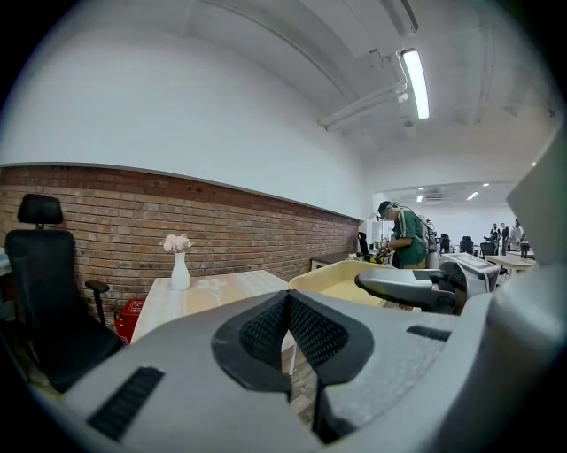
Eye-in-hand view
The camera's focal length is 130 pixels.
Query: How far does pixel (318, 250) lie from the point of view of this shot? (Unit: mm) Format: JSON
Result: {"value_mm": 1919}
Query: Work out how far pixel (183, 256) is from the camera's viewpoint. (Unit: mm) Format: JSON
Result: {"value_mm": 614}
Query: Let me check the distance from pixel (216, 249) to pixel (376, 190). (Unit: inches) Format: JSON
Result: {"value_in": 136.1}
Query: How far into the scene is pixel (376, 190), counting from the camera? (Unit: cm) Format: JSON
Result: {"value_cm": 279.2}
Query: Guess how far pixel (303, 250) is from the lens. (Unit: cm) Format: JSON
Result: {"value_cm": 171.2}
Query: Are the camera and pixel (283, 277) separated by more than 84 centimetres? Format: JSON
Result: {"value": true}
